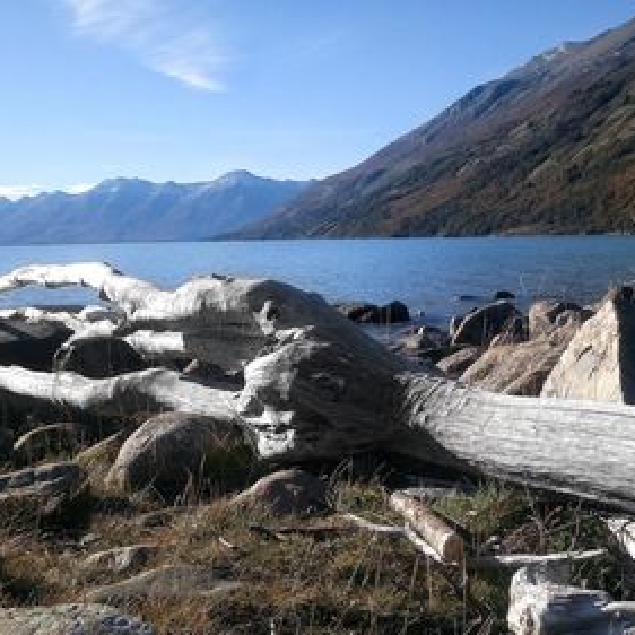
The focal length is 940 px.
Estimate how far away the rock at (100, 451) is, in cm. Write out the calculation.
Opposite edges: (74, 462), (129, 432)
Physical size: about 43.1 cm
Apparent size = sqrt((129 - 74)^2 + (462 - 432)^2) = 63 px
Distance from the camera = focal length * physical size / apparent size = 940 * 43.1 / 63 = 643.1 cm
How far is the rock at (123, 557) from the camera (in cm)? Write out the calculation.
Opposite edges: (80, 564), (154, 554)
Physical size: about 33.6 cm
Apparent size = sqrt((154 - 80)^2 + (564 - 554)^2) = 75 px
Distance from the camera = focal length * physical size / apparent size = 940 * 33.6 / 75 = 421.1 cm
